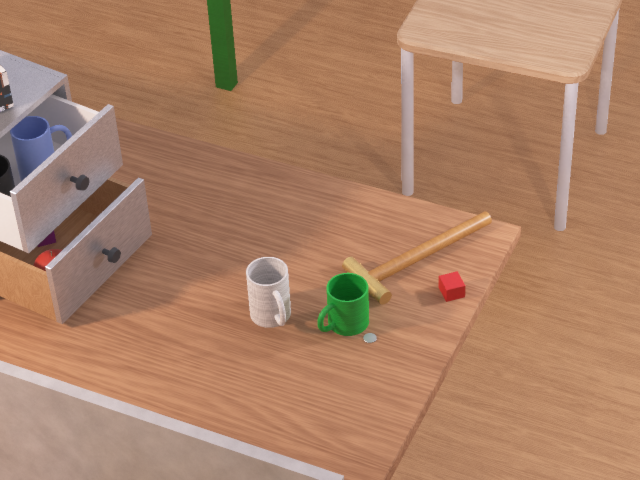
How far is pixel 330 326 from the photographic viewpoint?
271.1 centimetres

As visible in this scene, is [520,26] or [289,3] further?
[289,3]

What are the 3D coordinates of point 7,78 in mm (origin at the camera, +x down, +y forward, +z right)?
(-269, 2689, -520)

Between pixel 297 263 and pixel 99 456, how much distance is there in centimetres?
57.7

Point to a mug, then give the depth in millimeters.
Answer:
(33, 143), 2728 millimeters

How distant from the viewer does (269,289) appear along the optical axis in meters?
2.686

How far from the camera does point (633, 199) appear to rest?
3.869 m

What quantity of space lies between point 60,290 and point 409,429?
2.079 ft

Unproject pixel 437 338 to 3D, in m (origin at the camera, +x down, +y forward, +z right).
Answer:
(0.165, 2.714, 0.197)

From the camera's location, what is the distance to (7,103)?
271.8 centimetres

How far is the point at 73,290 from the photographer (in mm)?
2748

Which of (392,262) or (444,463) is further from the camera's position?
(444,463)

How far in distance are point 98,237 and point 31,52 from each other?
176.7 cm

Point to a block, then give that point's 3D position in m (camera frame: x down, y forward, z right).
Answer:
[451, 286], at (0.079, 2.762, 0.225)

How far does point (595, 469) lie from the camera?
3.272m

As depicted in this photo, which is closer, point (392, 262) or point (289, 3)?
point (392, 262)

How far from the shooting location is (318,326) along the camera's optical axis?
268.7 centimetres

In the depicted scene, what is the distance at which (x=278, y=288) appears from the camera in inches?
105.99

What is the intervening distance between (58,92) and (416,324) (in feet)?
2.431
